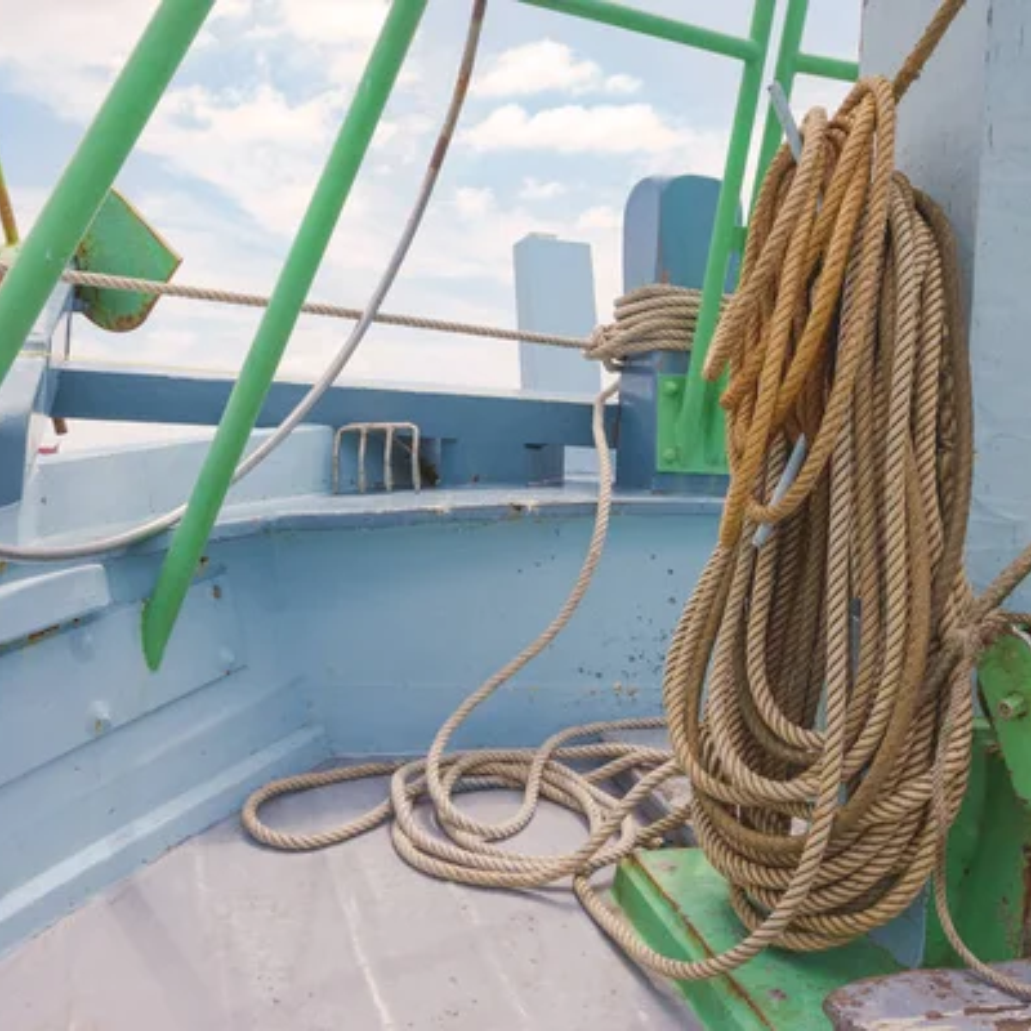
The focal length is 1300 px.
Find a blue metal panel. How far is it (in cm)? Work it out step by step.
Position in the image: (444, 416)
Opposite edges: (57, 390), (614, 431)
Apparent span = √((614 - 57)² + (431 - 390)²) = 559 px
Real span ≈ 132.0 cm
Depth = focal length · real span / apparent span = 1300 · 132.0 / 559 = 307.0 cm
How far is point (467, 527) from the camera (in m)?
2.462
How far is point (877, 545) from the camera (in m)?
1.527
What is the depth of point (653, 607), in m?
2.583
